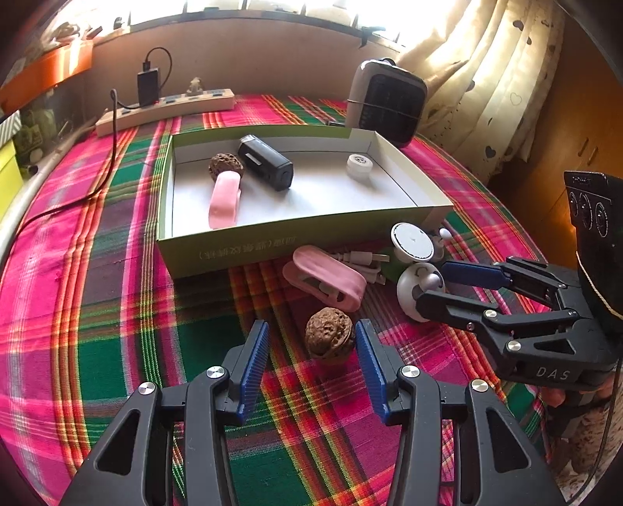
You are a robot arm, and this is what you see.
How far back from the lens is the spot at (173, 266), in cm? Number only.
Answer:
12.1
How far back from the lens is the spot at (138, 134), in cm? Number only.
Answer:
24.7
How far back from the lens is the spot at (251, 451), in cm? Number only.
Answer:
8.6
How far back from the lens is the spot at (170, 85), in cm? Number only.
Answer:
35.8
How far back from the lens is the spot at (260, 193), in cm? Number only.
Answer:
19.4
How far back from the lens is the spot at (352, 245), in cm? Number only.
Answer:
17.6
